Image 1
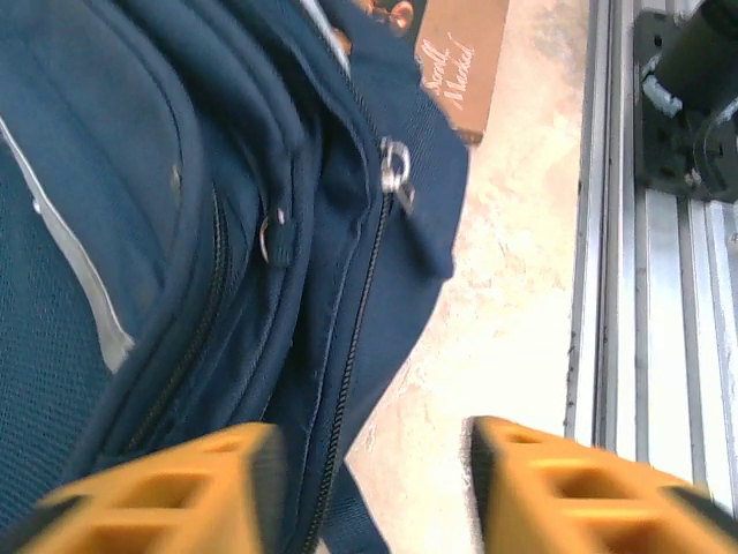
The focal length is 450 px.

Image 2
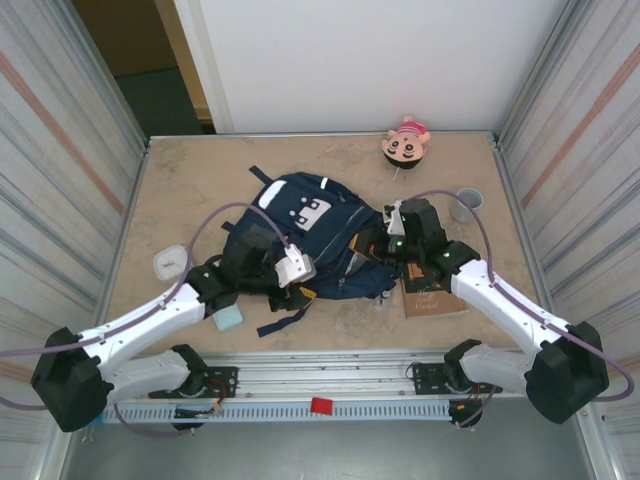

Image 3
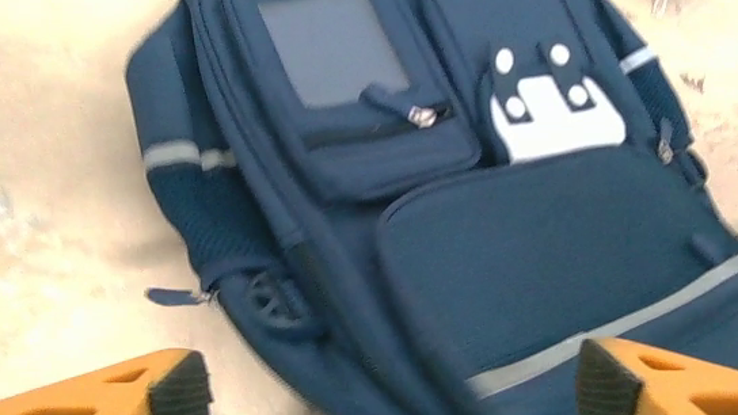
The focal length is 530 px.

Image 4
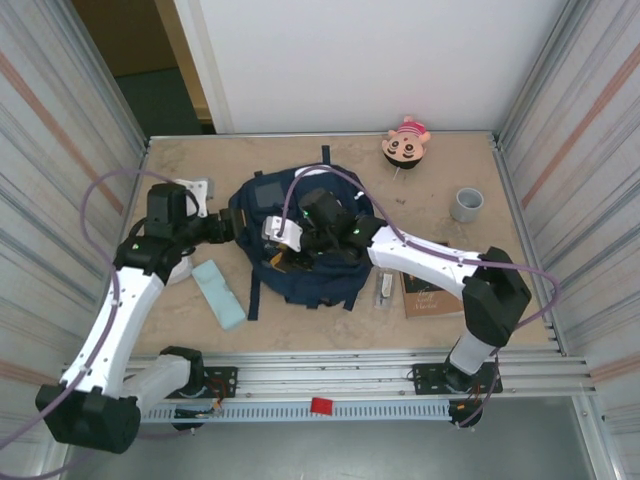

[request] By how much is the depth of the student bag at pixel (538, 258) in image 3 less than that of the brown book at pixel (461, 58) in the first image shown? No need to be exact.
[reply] 0.05m.
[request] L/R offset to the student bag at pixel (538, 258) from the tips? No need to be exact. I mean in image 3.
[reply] 0.08m right.
